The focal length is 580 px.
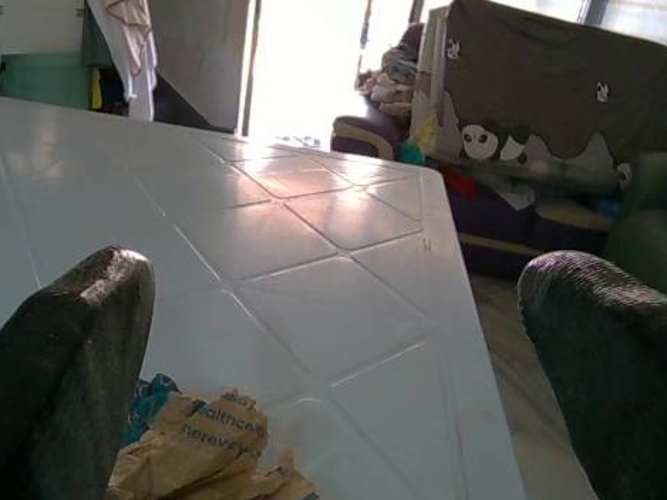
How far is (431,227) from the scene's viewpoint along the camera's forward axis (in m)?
0.532

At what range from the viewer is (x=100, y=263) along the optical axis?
88 millimetres

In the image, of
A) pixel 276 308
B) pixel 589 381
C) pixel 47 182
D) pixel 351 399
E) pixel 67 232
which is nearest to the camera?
pixel 589 381

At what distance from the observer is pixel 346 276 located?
0.410 m

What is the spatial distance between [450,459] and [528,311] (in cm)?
17.1

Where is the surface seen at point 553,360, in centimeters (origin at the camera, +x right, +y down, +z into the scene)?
(3.5, 1.8, 9.7)

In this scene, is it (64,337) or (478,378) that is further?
(478,378)

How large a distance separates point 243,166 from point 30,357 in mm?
566

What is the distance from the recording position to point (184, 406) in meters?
0.210

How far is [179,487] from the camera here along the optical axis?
0.175 meters

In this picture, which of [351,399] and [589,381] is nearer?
[589,381]

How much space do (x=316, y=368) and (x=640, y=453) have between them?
23.6 centimetres

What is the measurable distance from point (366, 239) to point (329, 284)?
9.7cm

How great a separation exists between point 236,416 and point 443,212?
0.419m

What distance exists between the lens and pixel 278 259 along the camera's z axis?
16.60 inches

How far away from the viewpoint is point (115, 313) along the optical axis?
3.07 inches

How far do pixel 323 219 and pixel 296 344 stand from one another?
0.204m

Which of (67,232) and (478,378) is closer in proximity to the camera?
(478,378)

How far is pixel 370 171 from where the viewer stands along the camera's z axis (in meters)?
0.682

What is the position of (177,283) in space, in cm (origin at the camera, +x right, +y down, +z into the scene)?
(-10.2, 2.2, 36.5)

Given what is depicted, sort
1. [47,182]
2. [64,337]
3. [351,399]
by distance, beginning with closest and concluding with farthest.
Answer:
[64,337], [351,399], [47,182]

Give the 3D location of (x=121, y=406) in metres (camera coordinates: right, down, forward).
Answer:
(-0.031, 0.023, 0.081)

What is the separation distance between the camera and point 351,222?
512 millimetres
